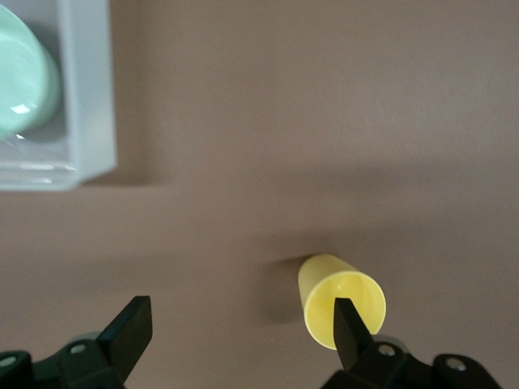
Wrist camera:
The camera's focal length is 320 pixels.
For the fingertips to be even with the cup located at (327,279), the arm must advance 10.6 cm.
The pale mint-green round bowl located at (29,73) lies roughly 32.3 cm from the fingertips.
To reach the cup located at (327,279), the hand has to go right.
